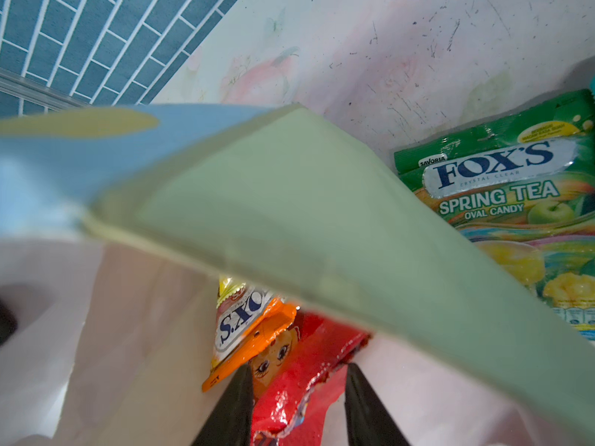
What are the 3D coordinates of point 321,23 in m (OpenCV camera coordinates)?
(0.033, -0.255, 0.356)

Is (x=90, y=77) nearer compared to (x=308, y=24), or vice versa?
(x=308, y=24)

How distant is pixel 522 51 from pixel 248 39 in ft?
1.284

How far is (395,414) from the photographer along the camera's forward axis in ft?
0.667

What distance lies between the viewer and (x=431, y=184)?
0.226 meters

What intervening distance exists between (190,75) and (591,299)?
67.0cm

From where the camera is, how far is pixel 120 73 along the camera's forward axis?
0.608 metres

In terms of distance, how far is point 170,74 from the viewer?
0.635 m

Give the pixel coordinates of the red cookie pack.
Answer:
[317, 339]

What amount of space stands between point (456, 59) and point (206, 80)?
0.441m

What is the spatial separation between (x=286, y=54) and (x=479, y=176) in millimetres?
318

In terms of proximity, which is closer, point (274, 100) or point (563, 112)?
point (563, 112)

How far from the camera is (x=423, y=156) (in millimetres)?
237

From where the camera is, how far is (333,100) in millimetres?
330

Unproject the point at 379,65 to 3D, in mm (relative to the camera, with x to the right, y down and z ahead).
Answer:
(94, -169, 298)

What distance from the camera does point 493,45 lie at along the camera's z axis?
236 mm

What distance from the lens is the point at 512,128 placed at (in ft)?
0.667

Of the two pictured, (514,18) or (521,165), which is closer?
(521,165)
